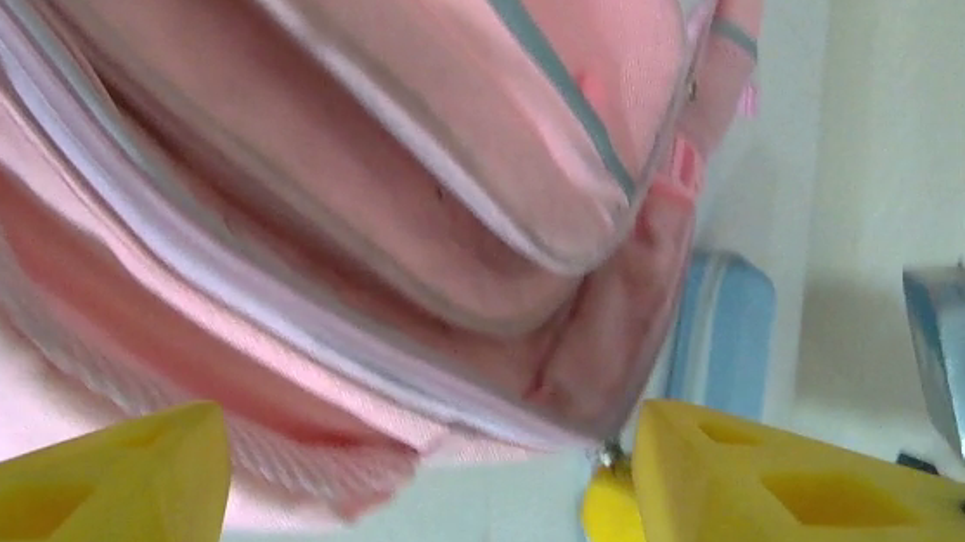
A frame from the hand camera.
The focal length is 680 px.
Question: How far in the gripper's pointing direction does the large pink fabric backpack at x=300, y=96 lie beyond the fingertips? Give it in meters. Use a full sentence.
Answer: Projected onto the approach axis, the distance from the fingertips to the large pink fabric backpack at x=300, y=96 comes to 0.090 meters.

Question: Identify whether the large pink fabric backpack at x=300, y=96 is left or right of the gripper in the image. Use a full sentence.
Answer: The large pink fabric backpack at x=300, y=96 is positioned to the gripper's left.

